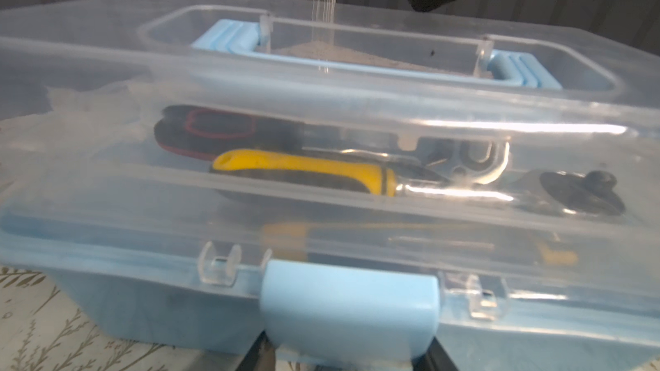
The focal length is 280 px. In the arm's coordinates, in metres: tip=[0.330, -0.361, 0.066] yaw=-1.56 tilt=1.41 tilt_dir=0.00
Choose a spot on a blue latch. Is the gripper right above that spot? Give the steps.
Blue latch: at (350, 307)
Going straight down, the gripper lands at: (341, 347)
Offset right in the picture ≈ 0.001 m
Offset up in the picture ≈ -0.008 m, after correcting for the viewing angle (in raw pixels, the point is above the landing spot)
Picture right, in the arm's axes = (cos(yaw), sin(yaw)) = (cos(-1.56), sin(-1.56)) = (0.011, -1.000)
Picture up, in the arm's axes = (-sin(yaw), cos(yaw)) = (1.000, 0.011)
Move = offset right × picture right + offset up × picture up = 0.001 × (0.011, -1.000) + (-0.008) × (1.000, 0.011) = (-0.008, -0.001) m
New position = tip + move = (0.330, -0.361) + (-0.008, -0.001) = (0.322, -0.362) m
Length of the move = √((-0.008)² + (-0.001)²) = 0.008 m
Lined up (within 0.02 m)? 0.008 < 0.02, so yes
